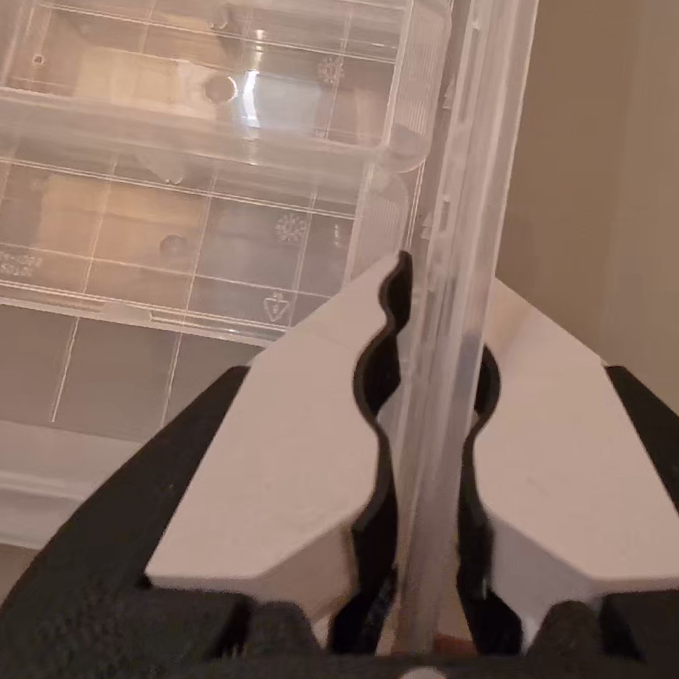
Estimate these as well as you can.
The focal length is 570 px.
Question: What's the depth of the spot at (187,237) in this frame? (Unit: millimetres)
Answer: 198 mm

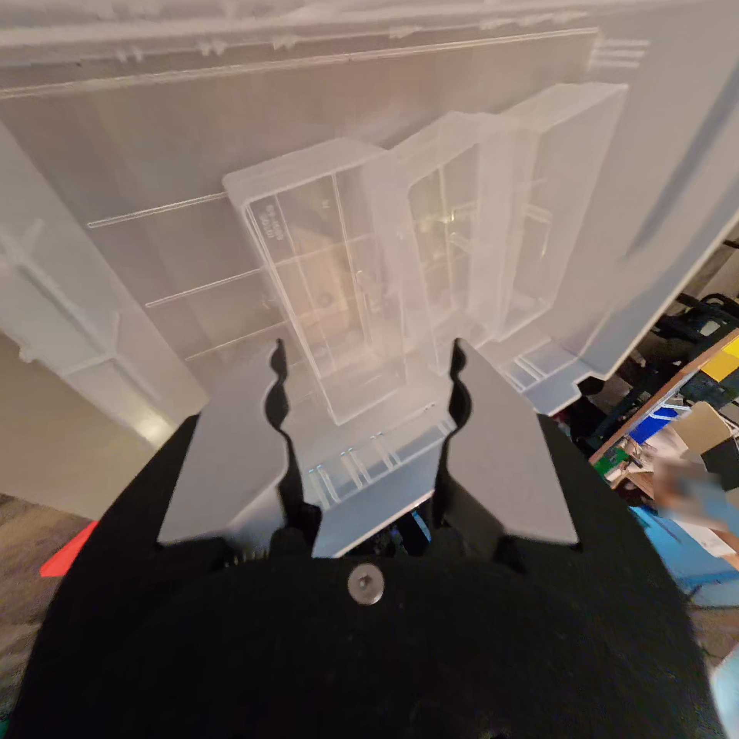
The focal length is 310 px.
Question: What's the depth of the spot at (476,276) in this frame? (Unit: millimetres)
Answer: 237 mm

